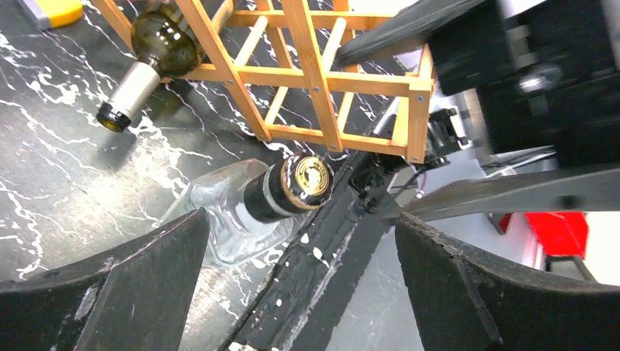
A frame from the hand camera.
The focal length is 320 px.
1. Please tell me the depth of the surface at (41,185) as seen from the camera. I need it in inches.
approx. 12.5 inches
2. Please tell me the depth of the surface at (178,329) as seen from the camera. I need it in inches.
approx. 4.6 inches
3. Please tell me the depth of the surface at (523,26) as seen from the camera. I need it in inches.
approx. 6.3 inches
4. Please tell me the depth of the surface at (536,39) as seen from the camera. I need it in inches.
approx. 6.2 inches
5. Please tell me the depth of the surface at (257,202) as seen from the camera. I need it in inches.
approx. 6.4 inches
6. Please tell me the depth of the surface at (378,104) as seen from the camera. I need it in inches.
approx. 24.5 inches
